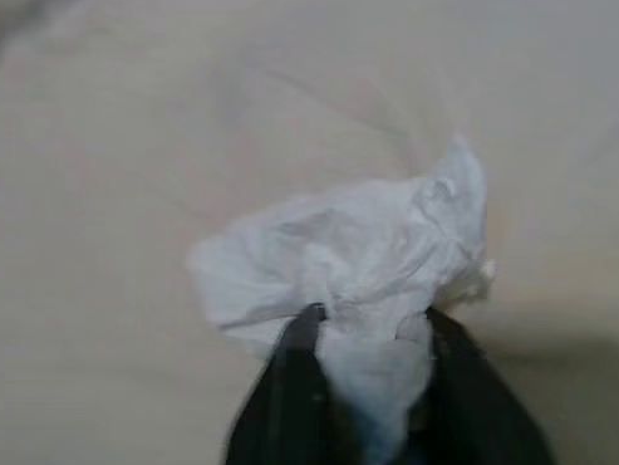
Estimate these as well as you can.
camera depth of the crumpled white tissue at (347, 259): 10.1 centimetres
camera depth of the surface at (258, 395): 7.0 centimetres
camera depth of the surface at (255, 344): 10.1 centimetres
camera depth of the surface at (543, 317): 9.7 centimetres
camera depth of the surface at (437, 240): 9.4 centimetres
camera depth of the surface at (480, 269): 10.5 centimetres
